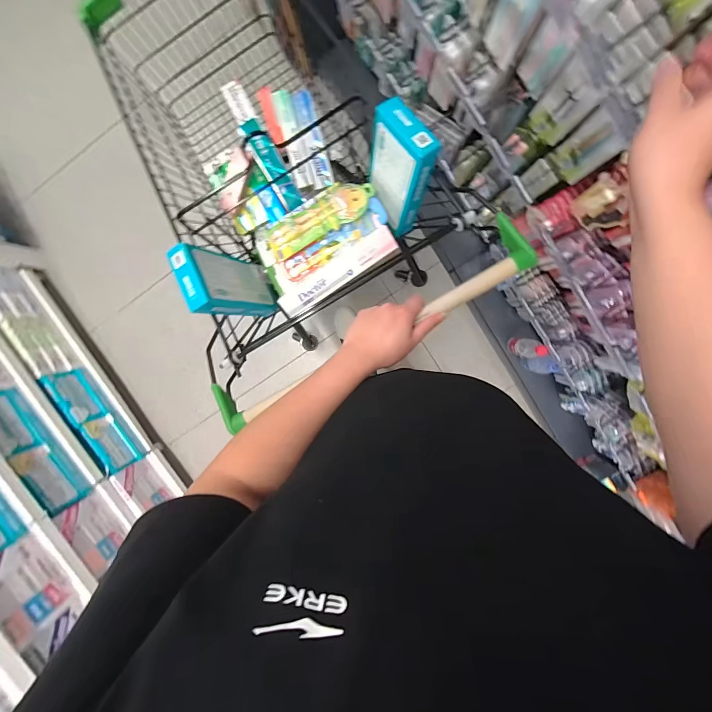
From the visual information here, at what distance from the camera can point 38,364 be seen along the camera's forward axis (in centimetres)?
116.8

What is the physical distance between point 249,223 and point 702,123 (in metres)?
0.895

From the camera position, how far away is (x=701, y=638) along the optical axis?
0.281 m

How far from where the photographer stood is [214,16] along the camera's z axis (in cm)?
76.1

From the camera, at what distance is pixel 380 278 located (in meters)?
1.310

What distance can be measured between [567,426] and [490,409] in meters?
0.931

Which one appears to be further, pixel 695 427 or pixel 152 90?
pixel 152 90

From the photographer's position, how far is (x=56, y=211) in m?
1.419

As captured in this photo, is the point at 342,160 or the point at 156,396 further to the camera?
the point at 156,396

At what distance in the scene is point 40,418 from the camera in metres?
1.089

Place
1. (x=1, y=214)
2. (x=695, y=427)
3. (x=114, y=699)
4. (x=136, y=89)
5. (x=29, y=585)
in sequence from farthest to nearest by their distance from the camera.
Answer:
(x=1, y=214), (x=29, y=585), (x=136, y=89), (x=695, y=427), (x=114, y=699)

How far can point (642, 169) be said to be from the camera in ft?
1.002

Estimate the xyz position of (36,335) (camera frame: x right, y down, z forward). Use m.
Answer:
(-1.151, -0.075, 1.213)

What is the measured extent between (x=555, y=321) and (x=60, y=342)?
5.622 feet

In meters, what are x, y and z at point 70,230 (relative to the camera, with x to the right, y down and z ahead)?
(-1.189, -0.522, 1.400)

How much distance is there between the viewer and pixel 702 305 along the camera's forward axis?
0.918 ft

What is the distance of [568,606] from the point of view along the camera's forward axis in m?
0.359

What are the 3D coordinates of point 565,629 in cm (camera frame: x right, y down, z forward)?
(22.0, 28.7, 35.3)

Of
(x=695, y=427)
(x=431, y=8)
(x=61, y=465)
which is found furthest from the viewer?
(x=61, y=465)

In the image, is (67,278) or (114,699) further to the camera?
(67,278)

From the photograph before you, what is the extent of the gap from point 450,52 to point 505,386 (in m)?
1.010

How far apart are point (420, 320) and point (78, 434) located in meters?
1.271

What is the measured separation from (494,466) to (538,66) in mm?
669
